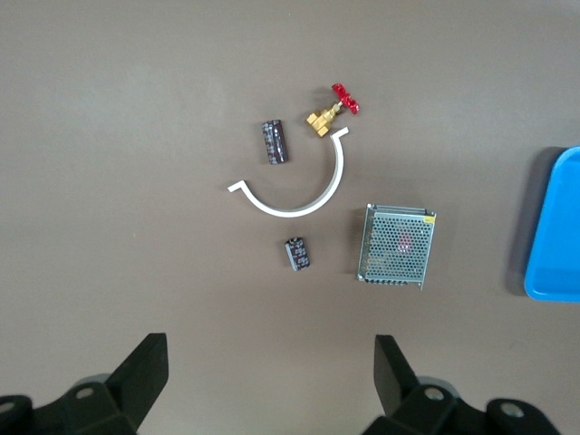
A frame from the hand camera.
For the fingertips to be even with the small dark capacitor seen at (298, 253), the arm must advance 388 millimeters.
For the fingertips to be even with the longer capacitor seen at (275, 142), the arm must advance 360 millimeters.
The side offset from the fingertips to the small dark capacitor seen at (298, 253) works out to 19 millimeters to the right.
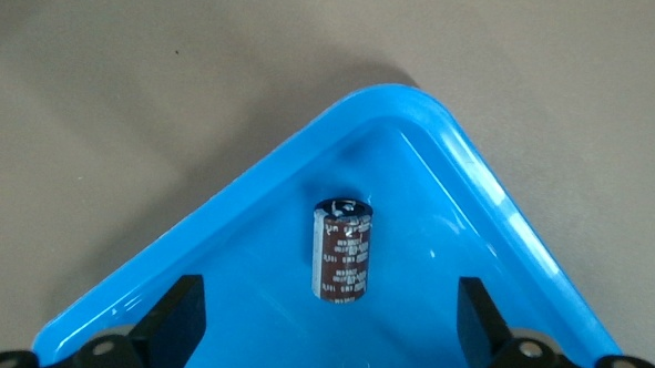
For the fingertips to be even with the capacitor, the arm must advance 44 millimeters.
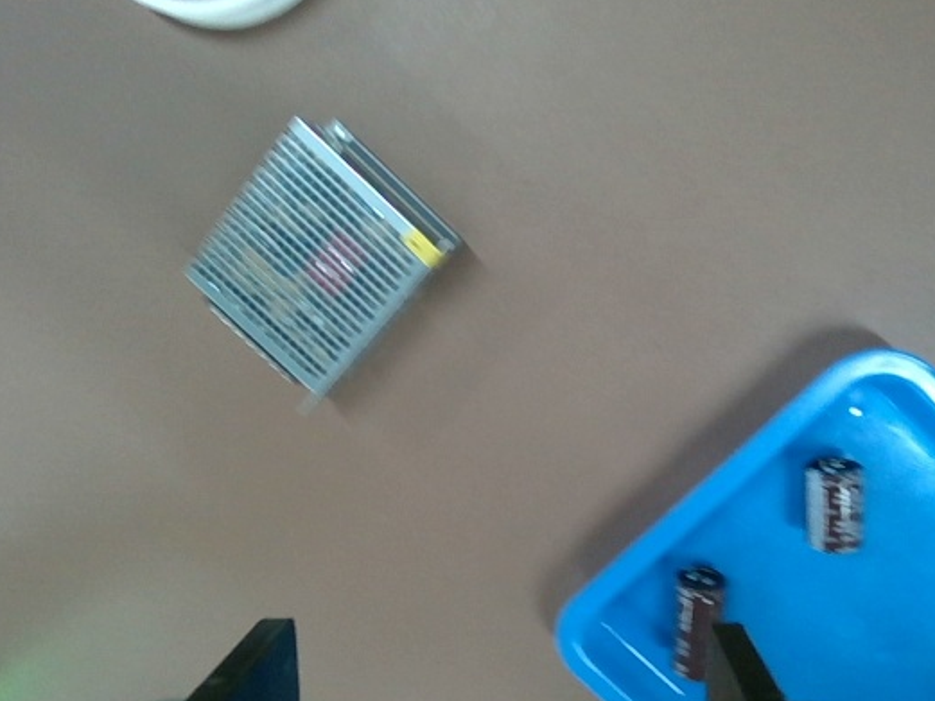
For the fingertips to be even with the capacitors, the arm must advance 205 millimeters.
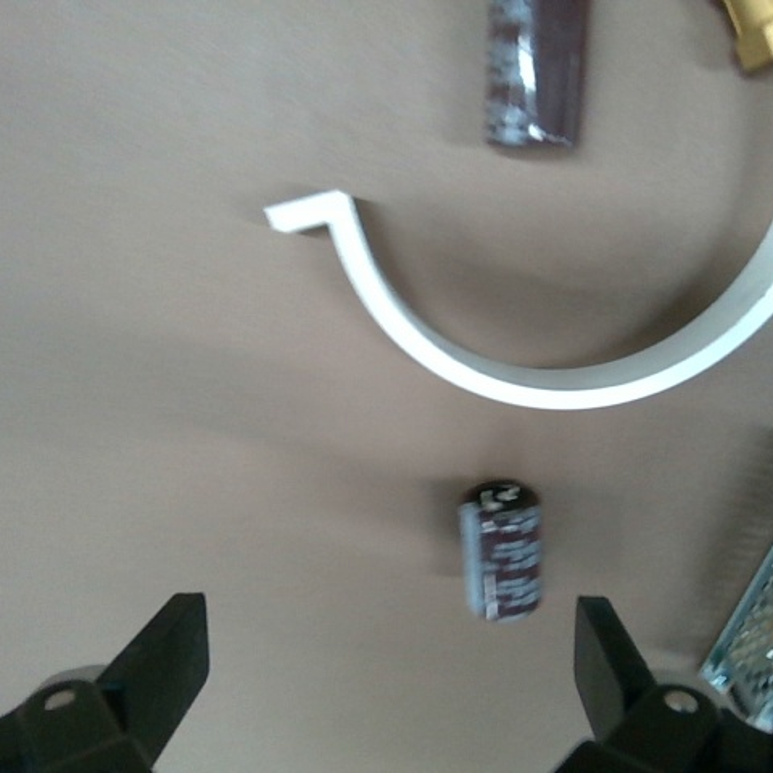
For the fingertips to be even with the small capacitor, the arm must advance 67 millimeters.
